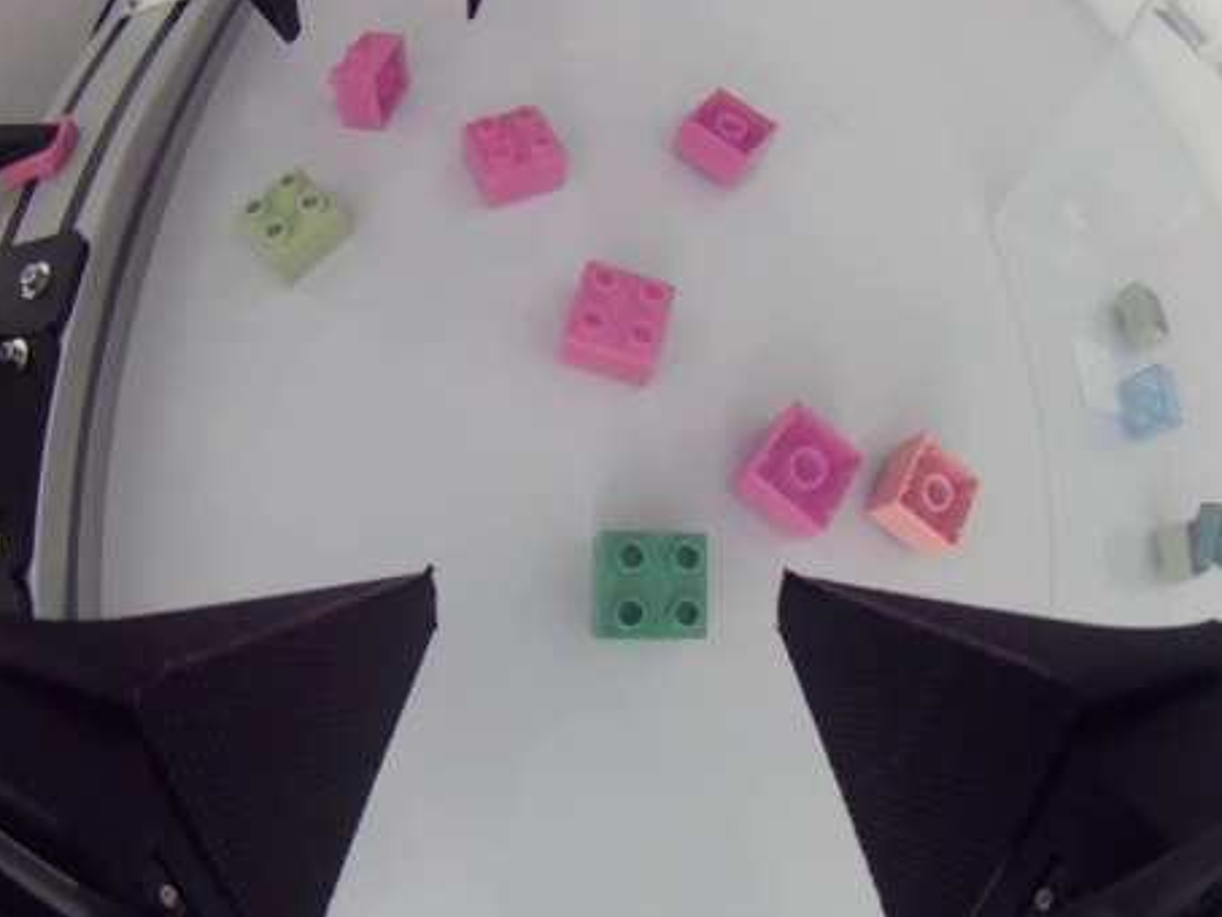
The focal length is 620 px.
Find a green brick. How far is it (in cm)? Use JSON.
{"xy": [651, 581], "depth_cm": 17.2}
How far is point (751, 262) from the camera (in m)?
0.234
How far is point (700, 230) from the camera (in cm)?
23.4
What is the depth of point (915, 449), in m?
0.198
